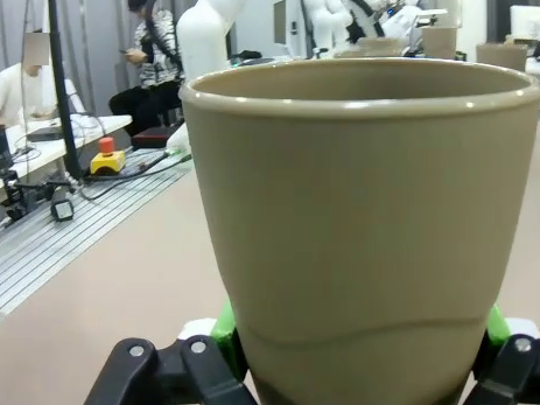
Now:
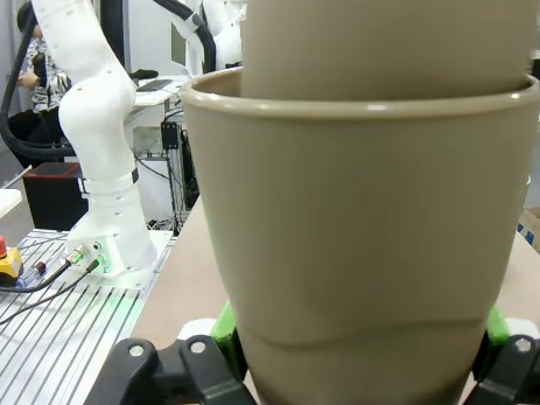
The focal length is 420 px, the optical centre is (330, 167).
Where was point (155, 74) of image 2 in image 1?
[259, 54]
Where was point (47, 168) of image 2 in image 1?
[154, 131]
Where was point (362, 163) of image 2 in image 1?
moved
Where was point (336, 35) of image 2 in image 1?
out of view
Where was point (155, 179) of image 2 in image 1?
hidden
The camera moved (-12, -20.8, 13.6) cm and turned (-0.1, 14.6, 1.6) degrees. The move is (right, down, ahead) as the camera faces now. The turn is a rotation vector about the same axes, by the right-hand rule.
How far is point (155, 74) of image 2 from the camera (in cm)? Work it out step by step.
Match in image 1: (259, 54)
Lens distortion: too large to triangulate
Estimated depth: about 334.8 cm
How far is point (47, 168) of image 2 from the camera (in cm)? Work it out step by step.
Match in image 1: (154, 131)
Lens distortion: too large to triangulate
Estimated depth: about 205.6 cm
